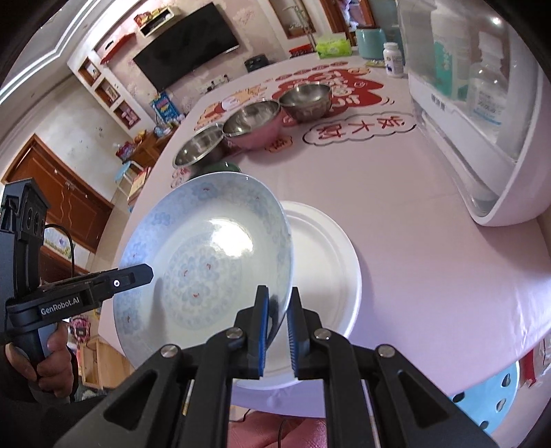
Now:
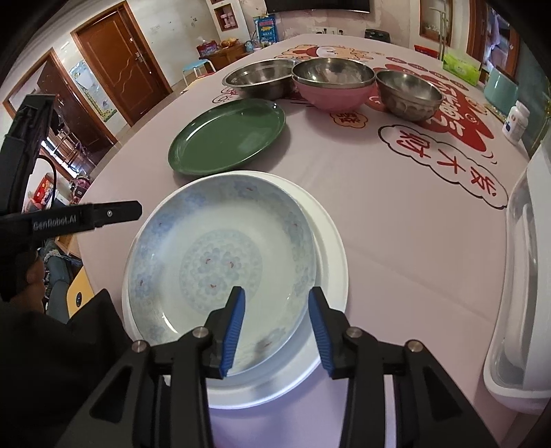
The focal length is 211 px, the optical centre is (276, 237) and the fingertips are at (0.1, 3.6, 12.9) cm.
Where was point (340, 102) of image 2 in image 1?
[267, 136]
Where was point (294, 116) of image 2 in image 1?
[243, 164]
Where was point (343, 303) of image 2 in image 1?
[353, 253]
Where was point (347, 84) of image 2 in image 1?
[265, 121]
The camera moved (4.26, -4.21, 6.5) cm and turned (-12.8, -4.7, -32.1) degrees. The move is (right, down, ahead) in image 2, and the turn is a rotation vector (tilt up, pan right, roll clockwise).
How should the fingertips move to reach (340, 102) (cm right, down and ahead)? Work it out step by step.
Same point in image 1: (267, 136)
Lens distortion: too large to triangulate
Depth ≈ 22.6 cm
Right of the camera ≈ 8.3 cm
Down from the camera ≈ -17.7 cm
Offset = (right, down, depth) - fingertips = (8.3, -17.7, 22.6) - (0.1, 3.6, 12.9) = (8.2, -21.3, 9.7) cm
Between the fingers? no
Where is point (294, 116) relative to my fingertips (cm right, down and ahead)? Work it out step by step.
Same point in image 1: (243, 164)
Lens distortion: too large to triangulate
Depth ≈ 27.6 cm
Right of the camera ≈ 2.7 cm
Down from the camera ≈ -17.9 cm
Offset = (right, down, depth) - fingertips = (2.7, -17.9, 27.6) - (0.1, 3.6, 12.9) = (2.6, -21.5, 14.7) cm
Between the fingers? no
